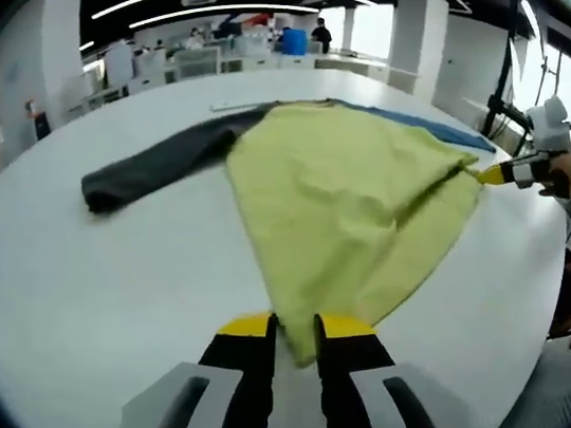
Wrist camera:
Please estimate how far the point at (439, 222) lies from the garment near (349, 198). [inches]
3.8 in
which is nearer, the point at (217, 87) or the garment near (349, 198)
the garment near (349, 198)
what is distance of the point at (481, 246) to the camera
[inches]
6.2 in
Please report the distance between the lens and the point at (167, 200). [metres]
0.198 m
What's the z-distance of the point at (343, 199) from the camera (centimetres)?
19.2 cm
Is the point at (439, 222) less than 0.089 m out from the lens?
no
